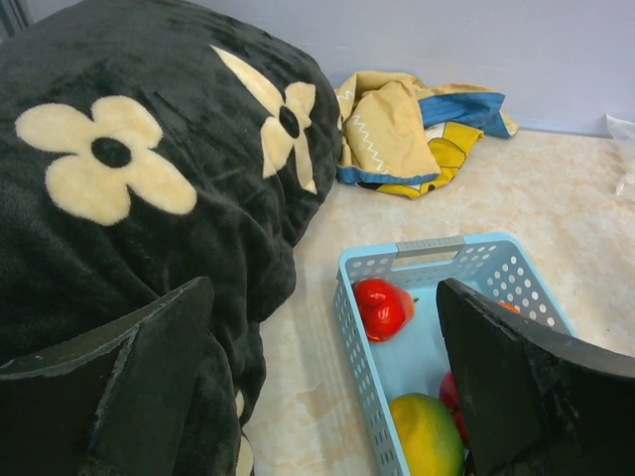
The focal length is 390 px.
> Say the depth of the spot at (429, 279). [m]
0.450
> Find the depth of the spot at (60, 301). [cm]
18.7
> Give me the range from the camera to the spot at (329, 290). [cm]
44.4
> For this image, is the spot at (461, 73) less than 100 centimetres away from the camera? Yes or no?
Yes
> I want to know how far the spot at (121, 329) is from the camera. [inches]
3.7
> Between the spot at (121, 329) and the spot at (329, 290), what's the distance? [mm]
356
